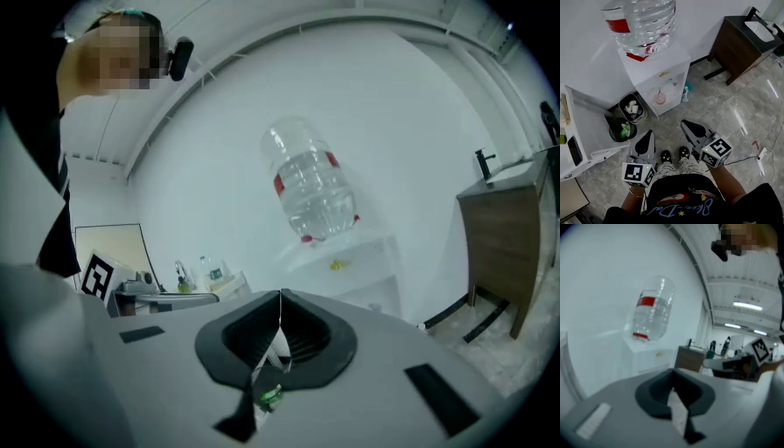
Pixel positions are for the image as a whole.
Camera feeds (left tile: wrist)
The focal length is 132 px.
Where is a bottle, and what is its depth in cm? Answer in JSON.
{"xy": [314, 185], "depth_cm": 35.7}
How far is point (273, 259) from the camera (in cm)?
73.7
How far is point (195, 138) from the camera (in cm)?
97.1
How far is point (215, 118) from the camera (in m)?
0.890
